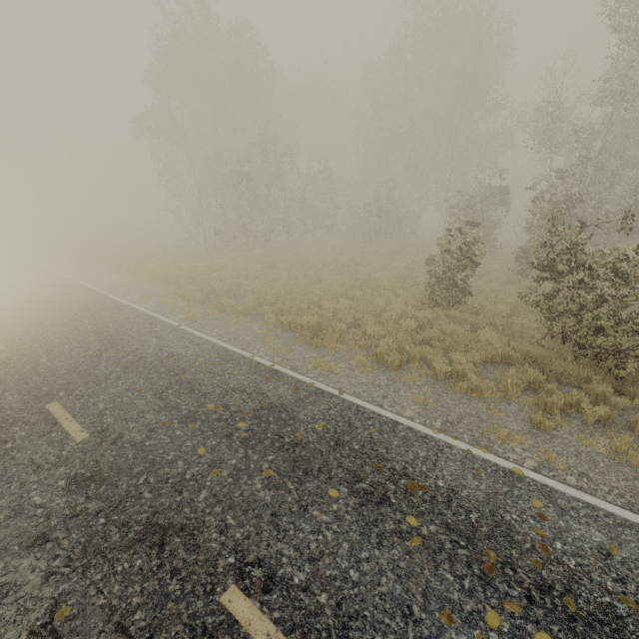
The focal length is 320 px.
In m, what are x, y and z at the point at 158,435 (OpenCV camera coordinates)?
(-2.60, 1.88, 5.16)

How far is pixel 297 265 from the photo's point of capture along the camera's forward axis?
17125 millimetres

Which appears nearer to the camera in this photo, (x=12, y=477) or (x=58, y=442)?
(x=12, y=477)

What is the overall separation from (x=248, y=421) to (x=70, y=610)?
2.91 m

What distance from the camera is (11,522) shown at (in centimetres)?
381

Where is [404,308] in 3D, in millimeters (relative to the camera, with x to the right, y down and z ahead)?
(2772, -373, 10375)

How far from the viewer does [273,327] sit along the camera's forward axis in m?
9.89

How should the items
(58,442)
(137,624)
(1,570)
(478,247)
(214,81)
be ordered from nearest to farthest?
(137,624) < (1,570) < (58,442) < (478,247) < (214,81)

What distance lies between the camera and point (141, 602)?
308 cm

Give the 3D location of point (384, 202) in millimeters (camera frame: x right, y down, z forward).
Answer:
(4897, -8784, 23922)

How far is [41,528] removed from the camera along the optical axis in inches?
147

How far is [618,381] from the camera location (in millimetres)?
6977

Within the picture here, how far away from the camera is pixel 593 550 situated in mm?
3637

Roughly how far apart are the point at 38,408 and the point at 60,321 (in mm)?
4815

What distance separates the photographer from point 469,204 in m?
19.1

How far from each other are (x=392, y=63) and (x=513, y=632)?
3190 centimetres

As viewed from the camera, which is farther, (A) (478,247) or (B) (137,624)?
(A) (478,247)

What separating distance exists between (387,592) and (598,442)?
15.6ft

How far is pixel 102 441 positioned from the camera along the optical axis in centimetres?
501

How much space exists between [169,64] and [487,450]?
2801cm

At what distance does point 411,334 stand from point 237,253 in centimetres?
1303

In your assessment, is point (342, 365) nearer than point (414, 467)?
No

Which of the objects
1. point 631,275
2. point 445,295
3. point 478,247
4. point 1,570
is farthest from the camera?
point 445,295
